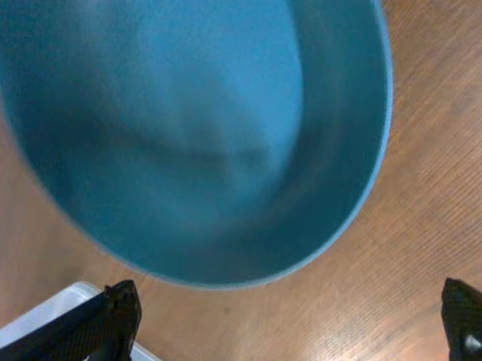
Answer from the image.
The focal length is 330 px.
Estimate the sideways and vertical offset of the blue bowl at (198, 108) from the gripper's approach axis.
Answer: Shift 5.3 cm left and 2.7 cm up.
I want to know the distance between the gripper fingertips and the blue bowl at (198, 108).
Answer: Around 14.2 cm to the blue bowl at (198, 108).
